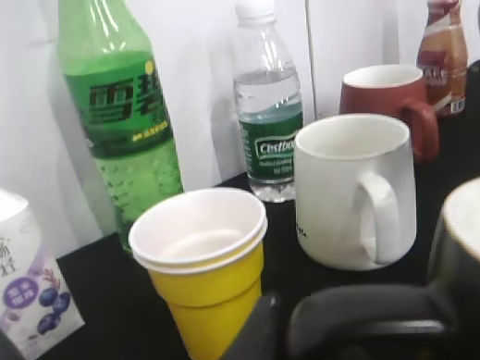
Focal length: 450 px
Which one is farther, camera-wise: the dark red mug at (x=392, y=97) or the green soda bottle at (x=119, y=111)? The dark red mug.
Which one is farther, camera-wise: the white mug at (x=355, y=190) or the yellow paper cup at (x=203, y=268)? The white mug.
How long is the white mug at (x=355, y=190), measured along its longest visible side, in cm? 10.9cm.
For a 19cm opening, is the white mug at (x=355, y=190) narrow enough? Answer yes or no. Yes.
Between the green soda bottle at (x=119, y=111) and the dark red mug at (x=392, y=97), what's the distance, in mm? 226mm.
